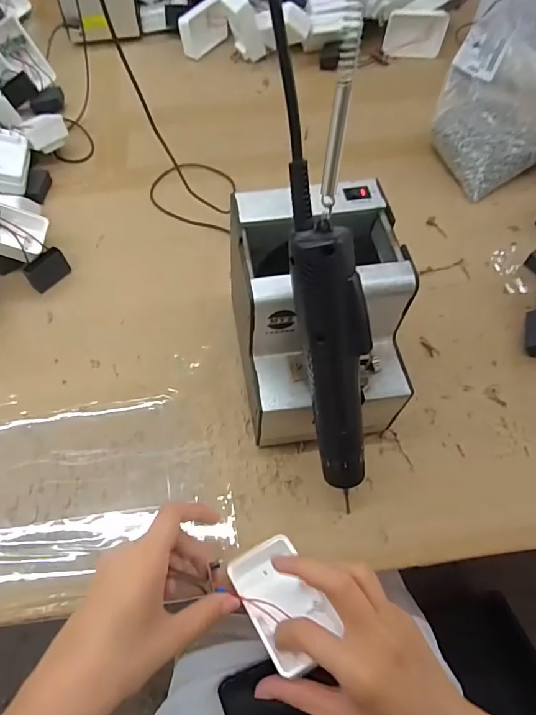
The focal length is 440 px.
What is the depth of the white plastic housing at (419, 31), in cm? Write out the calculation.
Endpoints: (384, 33), (445, 33)
Physical span: about 9.8 cm
Span in pixels = 445 - 384 = 61 px
Depth = focal length * physical span / span in pixels = 440 * 9.8 / 61 = 70.7 cm
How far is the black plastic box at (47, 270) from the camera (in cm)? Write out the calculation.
Endpoints: (29, 283), (64, 256)
Physical span: about 5.1 cm
Span in pixels = sqrt((64 - 29)^2 + (283 - 256)^2) = 44 px
Depth = focal length * physical span / span in pixels = 440 * 5.1 / 44 = 51.0 cm
